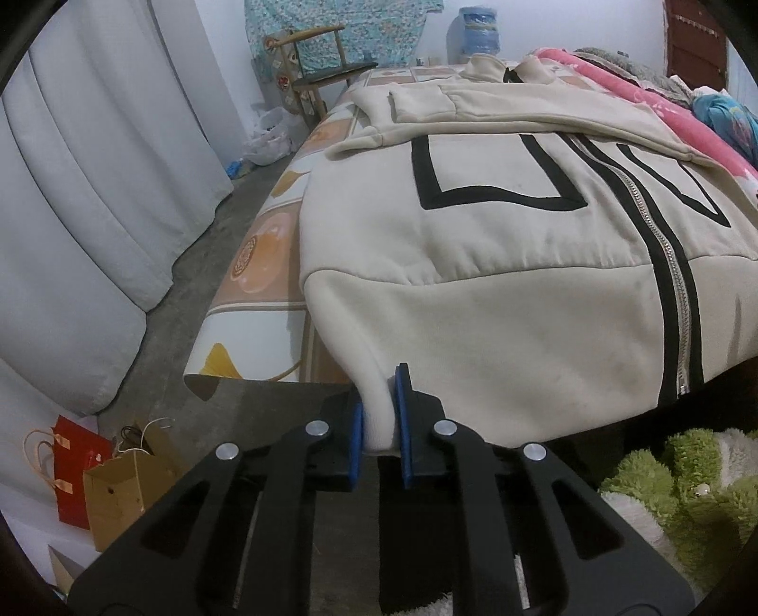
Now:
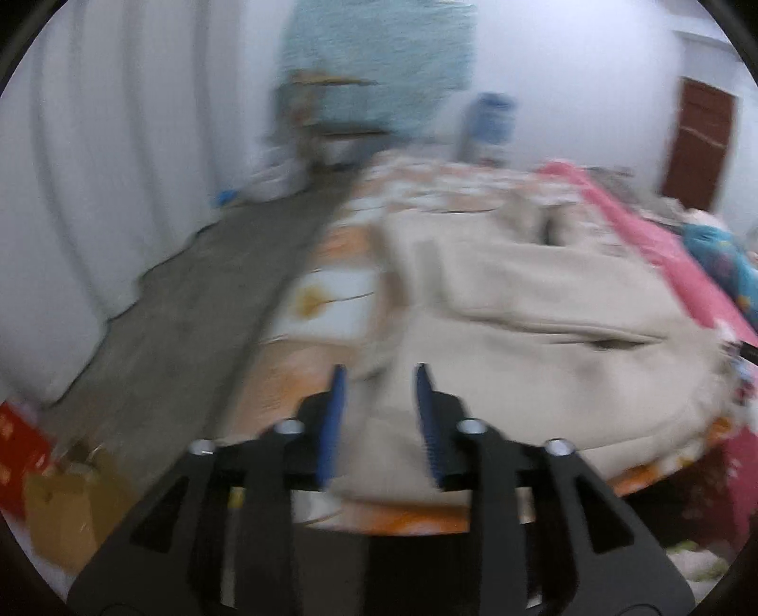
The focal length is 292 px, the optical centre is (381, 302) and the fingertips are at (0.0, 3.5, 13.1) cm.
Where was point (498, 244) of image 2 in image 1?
[452, 85]
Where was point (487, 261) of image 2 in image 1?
[438, 90]
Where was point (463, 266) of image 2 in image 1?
[412, 93]
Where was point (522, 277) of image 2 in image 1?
[473, 95]
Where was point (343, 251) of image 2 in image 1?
[321, 139]
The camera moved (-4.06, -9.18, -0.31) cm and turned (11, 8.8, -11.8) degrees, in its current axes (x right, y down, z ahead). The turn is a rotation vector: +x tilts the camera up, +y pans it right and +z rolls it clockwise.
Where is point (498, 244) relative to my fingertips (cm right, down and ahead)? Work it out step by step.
In image 1: (452, 85)
Lens distortion: too large to triangulate
Depth ≈ 31.9 cm
Right of the camera ≈ 13.6 cm
Down from the camera ≈ -6.7 cm
From the fingertips = (right, down, depth) − fingertips = (13.6, -6.7, 31.9) − (0.0, 3.5, 13.1) = (13.6, -10.2, 18.8) cm
Would closing now pinch that exact spot? no
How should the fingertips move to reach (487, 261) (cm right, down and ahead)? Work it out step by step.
In image 1: (438, 90)
Lens distortion: too large to triangulate
Depth ≈ 28.5 cm
Right of the camera ≈ 10.9 cm
Down from the camera ≈ -4.2 cm
From the fingertips = (right, down, depth) − fingertips = (10.9, -4.2, 28.5) − (0.0, 3.5, 13.1) = (10.9, -7.7, 15.4) cm
Would closing now pinch that exact spot? no
